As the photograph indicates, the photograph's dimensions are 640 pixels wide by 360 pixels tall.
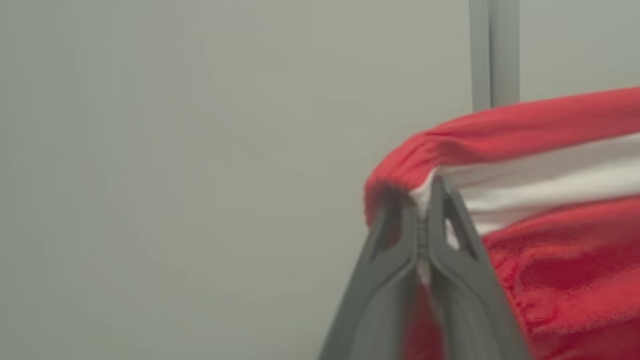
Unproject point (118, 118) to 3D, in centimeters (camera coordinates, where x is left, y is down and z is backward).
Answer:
(17.8, -5.7, -46.3)

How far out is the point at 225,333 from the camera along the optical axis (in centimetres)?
53.3

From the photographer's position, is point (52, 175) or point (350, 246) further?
point (350, 246)

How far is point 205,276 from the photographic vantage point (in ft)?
1.691

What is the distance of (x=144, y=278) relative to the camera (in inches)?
19.70

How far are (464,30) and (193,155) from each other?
335 millimetres

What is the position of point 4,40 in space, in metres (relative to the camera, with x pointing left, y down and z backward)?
(0.254, -0.115, -0.429)

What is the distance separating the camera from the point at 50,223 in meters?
0.469

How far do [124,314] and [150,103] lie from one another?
0.682 ft

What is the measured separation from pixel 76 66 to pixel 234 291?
260 mm

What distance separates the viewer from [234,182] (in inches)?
19.73

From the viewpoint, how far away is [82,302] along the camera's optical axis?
0.491 m

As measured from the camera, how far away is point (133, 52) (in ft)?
1.487

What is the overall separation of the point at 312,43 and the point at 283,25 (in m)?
0.034

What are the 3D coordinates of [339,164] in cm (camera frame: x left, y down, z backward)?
(-2.3, -1.8, -52.4)

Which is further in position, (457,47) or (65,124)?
(457,47)

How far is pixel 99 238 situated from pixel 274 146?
0.588 ft

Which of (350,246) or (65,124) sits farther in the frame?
(350,246)

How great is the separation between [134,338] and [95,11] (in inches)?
12.24

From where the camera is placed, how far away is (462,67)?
53.7cm

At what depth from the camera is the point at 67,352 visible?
49.8 cm
